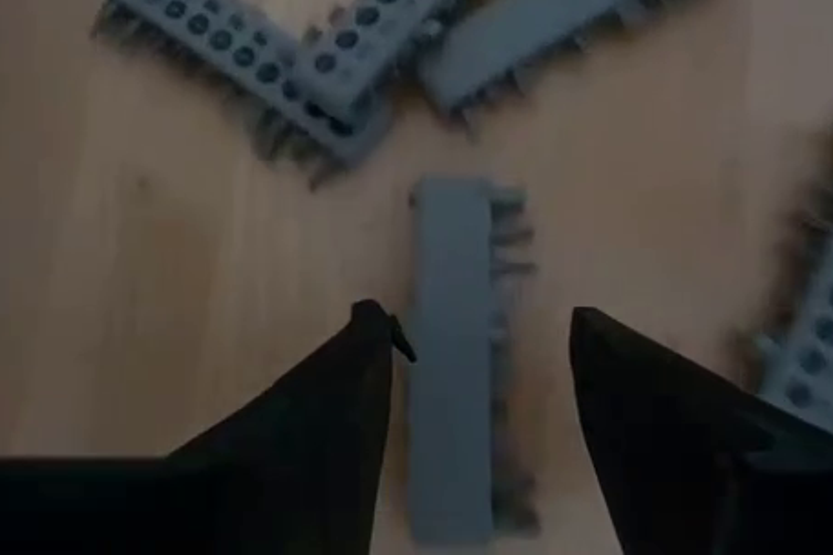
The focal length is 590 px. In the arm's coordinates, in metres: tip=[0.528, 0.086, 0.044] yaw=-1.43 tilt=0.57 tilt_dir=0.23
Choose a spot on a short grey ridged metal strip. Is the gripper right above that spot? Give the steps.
Short grey ridged metal strip: at (457, 336)
Spot straight below the gripper: (473, 341)
Gap right in the image ≈ -0.004 m
Gap up in the image ≈ 0.002 m
Image right, in the arm's axes = (cos(yaw), sin(yaw)) = (cos(-1.43), sin(-1.43)) = (0.140, -0.990)
Image up, in the arm's axes = (-sin(yaw), cos(yaw)) = (0.990, 0.140)
Move = gap right × image right + gap up × image up = -0.004 × (0.140, -0.990) + 0.002 × (0.990, 0.140) = (0.001, 0.004) m
Target = tip + move = (0.528, 0.086) + (0.001, 0.004) = (0.529, 0.090) m
Length of the move = √(0.001² + 0.004²) = 0.004 m
Lined up (within 0.02 m)? 0.004 < 0.02, so yes
